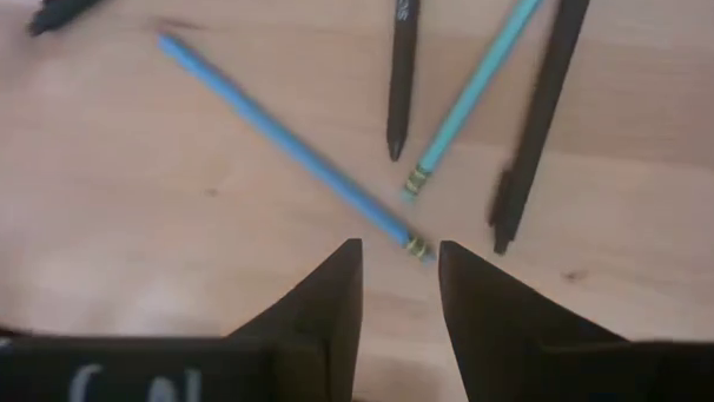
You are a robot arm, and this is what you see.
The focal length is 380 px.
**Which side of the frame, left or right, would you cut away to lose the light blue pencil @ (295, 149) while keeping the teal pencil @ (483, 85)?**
left

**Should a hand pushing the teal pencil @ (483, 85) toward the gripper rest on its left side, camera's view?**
no

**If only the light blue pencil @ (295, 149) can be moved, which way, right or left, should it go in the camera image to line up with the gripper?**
right

